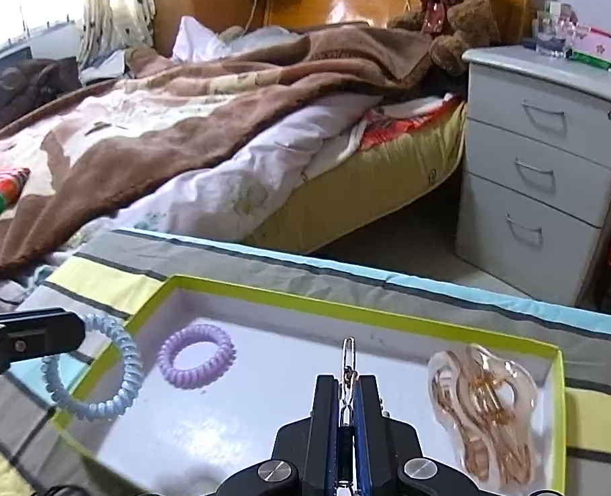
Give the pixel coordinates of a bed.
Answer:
(143, 137)

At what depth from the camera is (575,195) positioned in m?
0.74

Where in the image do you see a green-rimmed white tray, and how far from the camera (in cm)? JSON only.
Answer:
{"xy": [362, 316], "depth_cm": 25.4}

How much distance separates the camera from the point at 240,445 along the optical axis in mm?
215

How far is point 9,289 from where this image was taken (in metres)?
0.48

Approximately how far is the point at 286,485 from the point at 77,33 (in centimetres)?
286.8

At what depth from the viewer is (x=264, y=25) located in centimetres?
201.7

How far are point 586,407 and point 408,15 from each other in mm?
1147

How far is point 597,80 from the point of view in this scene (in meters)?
0.64

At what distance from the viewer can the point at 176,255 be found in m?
0.38

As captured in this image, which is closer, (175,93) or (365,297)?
(365,297)

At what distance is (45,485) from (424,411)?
248 millimetres

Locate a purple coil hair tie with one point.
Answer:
[197, 355]

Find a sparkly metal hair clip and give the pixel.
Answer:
(348, 358)

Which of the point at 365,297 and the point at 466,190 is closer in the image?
the point at 365,297

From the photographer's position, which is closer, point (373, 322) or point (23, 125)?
point (373, 322)

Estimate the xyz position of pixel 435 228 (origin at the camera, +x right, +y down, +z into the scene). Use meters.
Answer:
(0.396, -0.064, 1.220)

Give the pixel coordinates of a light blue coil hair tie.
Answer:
(96, 372)

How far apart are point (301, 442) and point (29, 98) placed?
249.8 centimetres

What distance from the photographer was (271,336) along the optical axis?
28.2 cm

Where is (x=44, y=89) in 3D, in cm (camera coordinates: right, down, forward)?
(-149.2, -92.7, 188.5)

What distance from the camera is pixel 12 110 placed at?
175.7cm
